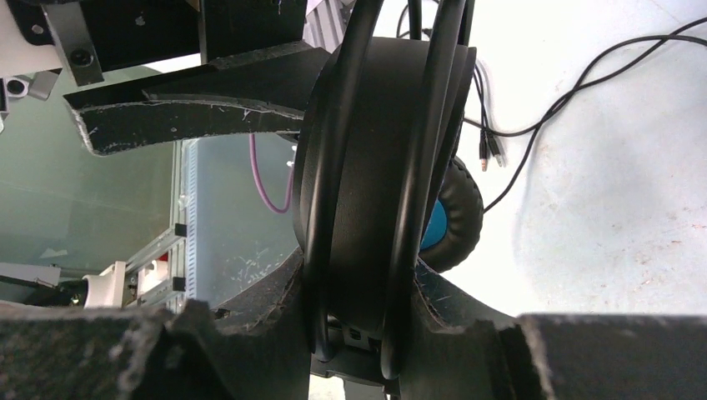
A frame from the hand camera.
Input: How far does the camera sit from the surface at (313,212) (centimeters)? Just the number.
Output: 8.5
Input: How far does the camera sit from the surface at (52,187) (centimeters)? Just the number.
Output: 143.8
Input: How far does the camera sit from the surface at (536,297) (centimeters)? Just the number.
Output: 33.6
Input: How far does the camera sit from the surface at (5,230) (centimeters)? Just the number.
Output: 143.4
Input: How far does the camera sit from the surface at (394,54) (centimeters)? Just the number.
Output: 10.0
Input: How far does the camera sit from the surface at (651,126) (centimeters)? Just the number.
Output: 31.1
